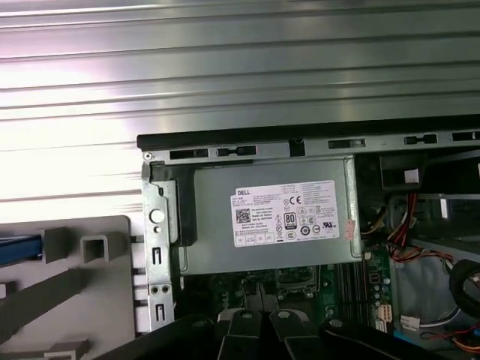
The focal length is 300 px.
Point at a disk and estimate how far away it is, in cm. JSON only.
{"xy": [15, 250], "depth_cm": 28.8}
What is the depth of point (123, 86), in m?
0.379
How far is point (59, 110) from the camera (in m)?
0.376
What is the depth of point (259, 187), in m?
0.216
